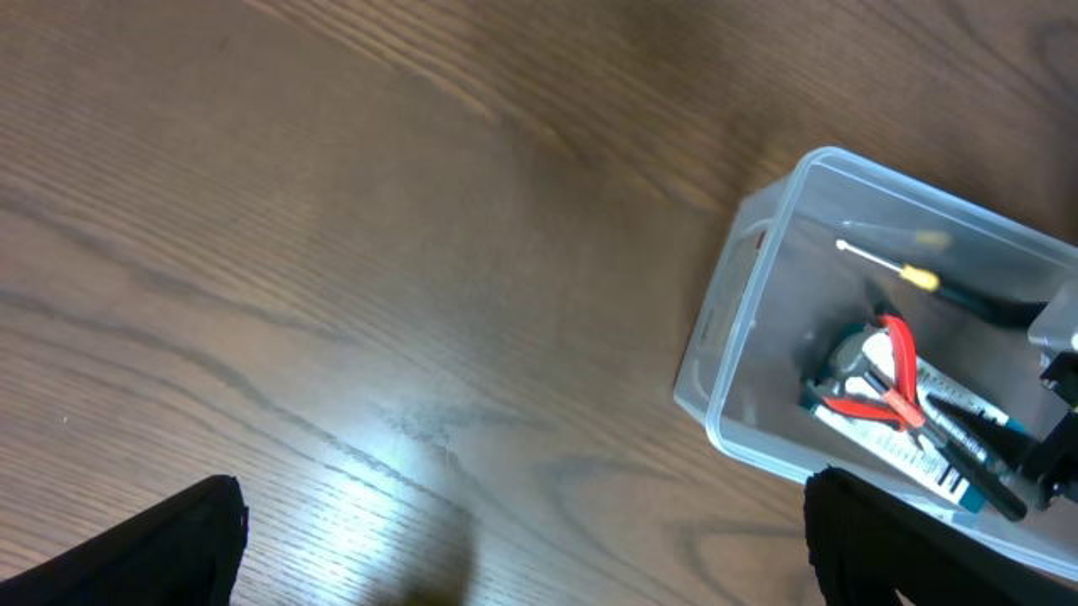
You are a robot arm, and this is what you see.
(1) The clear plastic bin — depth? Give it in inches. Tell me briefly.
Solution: Somewhere near 16.0 in.
